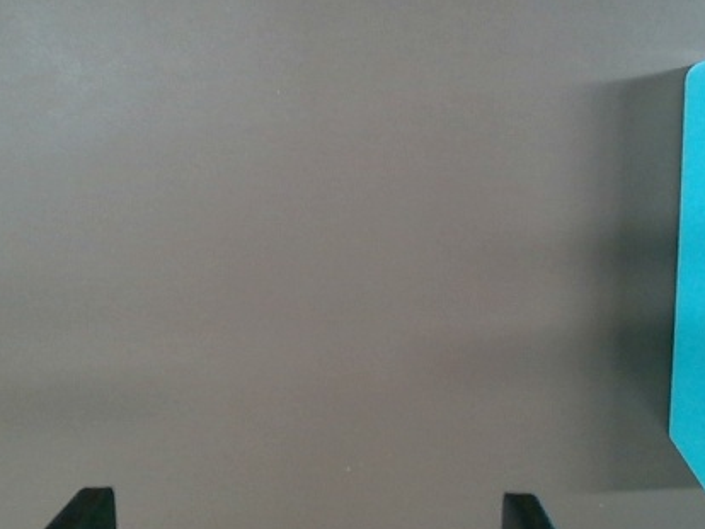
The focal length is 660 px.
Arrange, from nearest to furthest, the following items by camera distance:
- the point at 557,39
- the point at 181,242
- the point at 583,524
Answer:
the point at 557,39 < the point at 181,242 < the point at 583,524

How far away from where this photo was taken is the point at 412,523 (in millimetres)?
561

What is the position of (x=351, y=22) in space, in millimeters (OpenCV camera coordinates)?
(-1, -177, 481)

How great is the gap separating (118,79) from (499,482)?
0.444 m

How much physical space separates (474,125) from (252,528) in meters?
0.385

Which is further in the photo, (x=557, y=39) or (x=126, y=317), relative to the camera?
(x=126, y=317)

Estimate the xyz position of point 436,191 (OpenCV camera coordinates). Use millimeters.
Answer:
(64, -56, 504)

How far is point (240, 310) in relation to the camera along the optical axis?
20.82 inches

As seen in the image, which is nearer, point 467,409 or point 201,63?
point 201,63

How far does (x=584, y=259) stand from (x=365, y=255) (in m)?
0.171

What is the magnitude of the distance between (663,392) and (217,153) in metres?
0.403

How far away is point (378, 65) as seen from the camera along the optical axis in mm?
487

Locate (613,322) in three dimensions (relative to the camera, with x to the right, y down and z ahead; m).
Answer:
(0.207, 0.046, 0.519)

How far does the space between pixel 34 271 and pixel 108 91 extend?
0.157 m

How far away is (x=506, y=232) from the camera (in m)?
0.508

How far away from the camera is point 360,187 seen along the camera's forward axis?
50.5cm

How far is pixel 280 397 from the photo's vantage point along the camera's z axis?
0.543 meters

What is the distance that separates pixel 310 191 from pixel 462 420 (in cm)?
22.4

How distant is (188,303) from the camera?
52.9cm

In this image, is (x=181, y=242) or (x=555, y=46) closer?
(x=555, y=46)

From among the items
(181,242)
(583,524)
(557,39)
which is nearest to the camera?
(557,39)

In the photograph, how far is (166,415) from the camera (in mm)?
550

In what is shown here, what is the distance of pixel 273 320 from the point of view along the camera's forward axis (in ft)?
1.737
